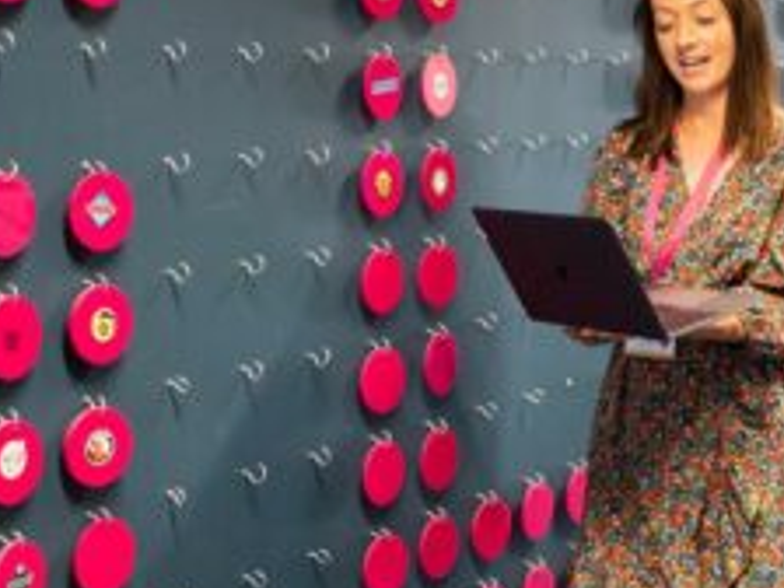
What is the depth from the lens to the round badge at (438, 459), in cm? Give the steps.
Edge pixels: (438, 423), (438, 495)
Actual span across the line of sight ~ 11.2 cm
Span in the image = 495 - 423 = 72 px
Focal length ~ 1770 px
Depth = focal length * actual span / span in the image = 1770 * 11.2 / 72 = 275.3 cm
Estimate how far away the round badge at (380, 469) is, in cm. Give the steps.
Edge pixels: (385, 436), (380, 510)
Actual span across the line of sight ~ 11.2 cm
Span in the image = sqrt((385 - 380)**2 + (510 - 436)**2) = 74 px
Depth = focal length * actual span / span in the image = 1770 * 11.2 / 74 = 267.9 cm
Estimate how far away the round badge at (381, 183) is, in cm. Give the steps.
Edge pixels: (381, 147), (381, 220)
Actual span across the line of sight ~ 10.9 cm
Span in the image = 220 - 147 = 73 px
Depth = focal length * actual span / span in the image = 1770 * 10.9 / 73 = 264.3 cm
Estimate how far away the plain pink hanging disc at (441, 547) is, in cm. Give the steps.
Edge pixels: (444, 513), (433, 583)
Actual span across the line of sight ~ 11.2 cm
Span in the image = sqrt((444 - 433)**2 + (583 - 513)**2) = 71 px
Depth = focal length * actual span / span in the image = 1770 * 11.2 / 71 = 279.2 cm
